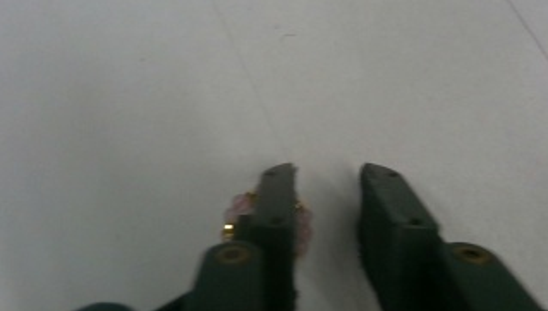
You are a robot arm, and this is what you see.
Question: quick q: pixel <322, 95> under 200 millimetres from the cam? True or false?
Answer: True.

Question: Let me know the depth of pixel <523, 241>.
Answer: 103 millimetres.

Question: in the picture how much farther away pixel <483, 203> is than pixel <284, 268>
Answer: 35 millimetres.

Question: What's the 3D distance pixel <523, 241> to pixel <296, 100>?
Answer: 79 millimetres.

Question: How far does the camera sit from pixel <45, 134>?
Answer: 122 millimetres.

